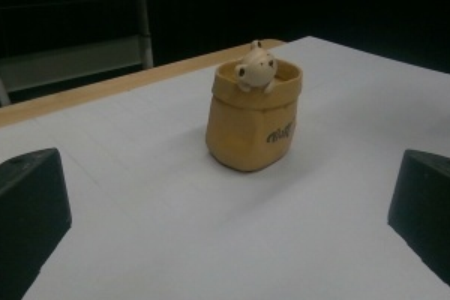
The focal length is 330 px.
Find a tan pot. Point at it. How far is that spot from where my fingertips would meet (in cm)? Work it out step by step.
Where the fingertips would meet: pixel (227, 166), depth ~ 10.8 cm
Tan pot: pixel (255, 119), depth ~ 25.8 cm
Ahead = object depth - fingertip depth = 25.8 - 10.8 = 15.0 cm
Right of the fingertips ~ 2.9 cm
Down from the fingertips ~ -4.4 cm
Straight-line distance = sqrt(ahead**2 + right**2 + down**2) = sqrt(15.0**2 + 2.9**2 + (-4.4)**2) = 15.9 cm
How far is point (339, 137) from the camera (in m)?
0.34
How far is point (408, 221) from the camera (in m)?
0.08
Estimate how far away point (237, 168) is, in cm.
28.5
